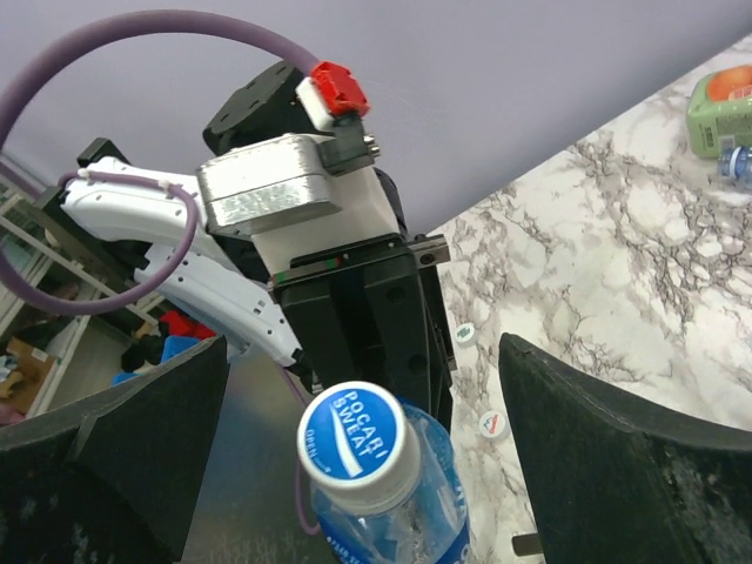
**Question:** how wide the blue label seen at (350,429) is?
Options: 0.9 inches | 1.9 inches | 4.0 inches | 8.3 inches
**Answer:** 0.9 inches

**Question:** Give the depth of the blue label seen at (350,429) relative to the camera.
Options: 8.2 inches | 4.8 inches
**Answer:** 4.8 inches

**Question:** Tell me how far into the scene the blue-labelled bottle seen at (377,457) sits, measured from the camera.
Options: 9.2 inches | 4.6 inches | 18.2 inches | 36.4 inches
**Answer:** 4.6 inches

